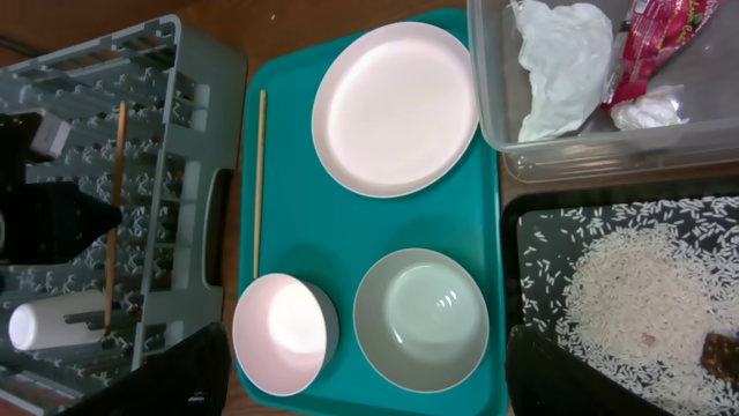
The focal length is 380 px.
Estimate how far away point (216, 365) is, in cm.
8.7
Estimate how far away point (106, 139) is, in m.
0.60
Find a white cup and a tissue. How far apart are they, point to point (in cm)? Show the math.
White cup: pixel (34, 327), depth ≈ 45.6 cm
Tissue: pixel (564, 64), depth ≈ 30.4 cm
Gap across the image ≈ 62.8 cm
Depth gap = 45.6 - 30.4 = 15.2 cm
Straight-line distance = √(gap across the image² + depth gap²) = √(62.8² + 15.2²) = 64.6 cm
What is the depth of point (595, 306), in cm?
30.1
